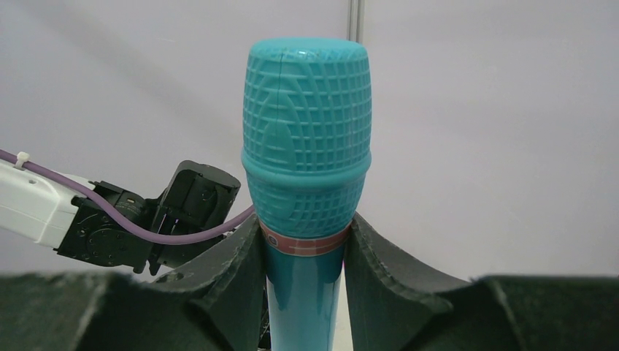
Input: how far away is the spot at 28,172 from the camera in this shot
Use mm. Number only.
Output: 281
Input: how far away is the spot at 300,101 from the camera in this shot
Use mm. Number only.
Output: 86
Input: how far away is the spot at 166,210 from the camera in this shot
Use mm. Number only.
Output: 324
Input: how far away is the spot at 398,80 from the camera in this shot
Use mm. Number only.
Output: 699
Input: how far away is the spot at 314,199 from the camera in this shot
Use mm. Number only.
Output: 98
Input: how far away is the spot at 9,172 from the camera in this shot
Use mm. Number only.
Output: 272
